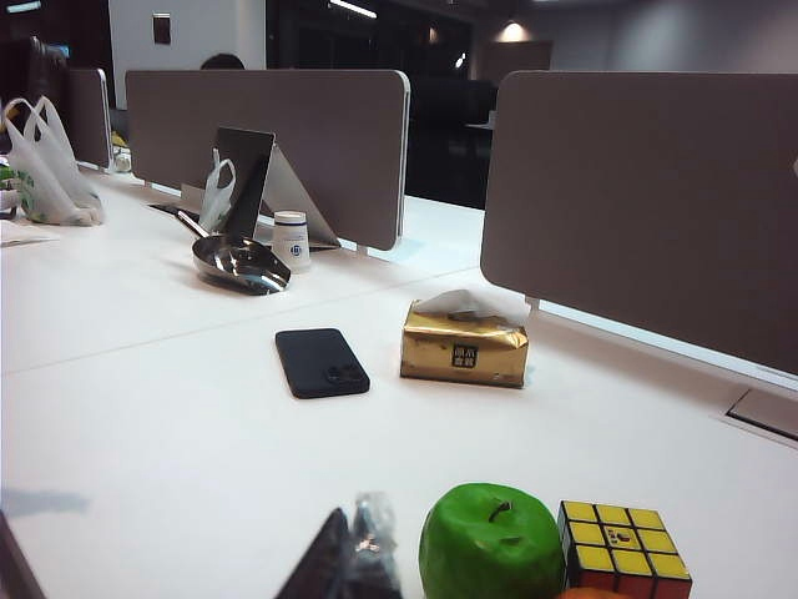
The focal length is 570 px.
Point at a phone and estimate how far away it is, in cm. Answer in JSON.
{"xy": [322, 367], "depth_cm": 60.7}
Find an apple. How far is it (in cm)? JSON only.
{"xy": [489, 535], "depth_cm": 29.1}
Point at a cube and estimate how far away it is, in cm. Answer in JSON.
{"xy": [619, 549], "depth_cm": 30.6}
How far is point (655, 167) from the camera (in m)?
0.704
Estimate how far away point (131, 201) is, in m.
1.527
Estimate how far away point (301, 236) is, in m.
0.974
